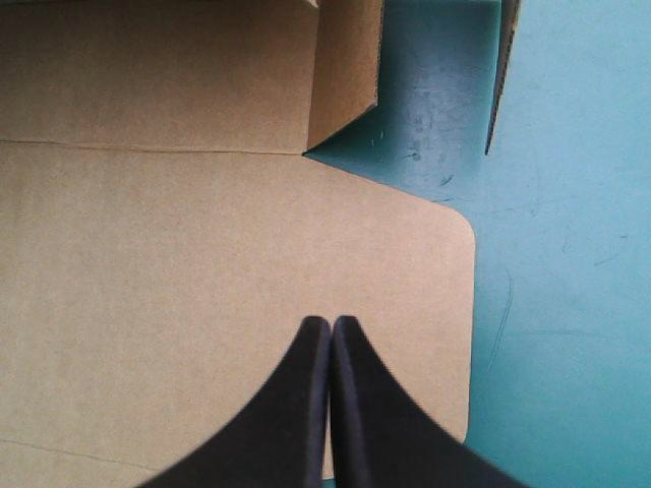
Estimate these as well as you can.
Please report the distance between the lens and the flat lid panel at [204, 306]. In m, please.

It's about 0.284m away.

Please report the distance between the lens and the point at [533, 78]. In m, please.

It's about 0.268m away.

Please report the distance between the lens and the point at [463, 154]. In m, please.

It's about 0.269m away.

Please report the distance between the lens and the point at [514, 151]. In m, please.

It's about 0.264m away.

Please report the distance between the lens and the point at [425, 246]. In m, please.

It's about 0.264m away.

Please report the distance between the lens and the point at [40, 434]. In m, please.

It's about 0.294m away.

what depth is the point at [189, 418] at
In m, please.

Roughly 0.276m from the viewpoint.

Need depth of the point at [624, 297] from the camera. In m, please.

It's 0.242m away.

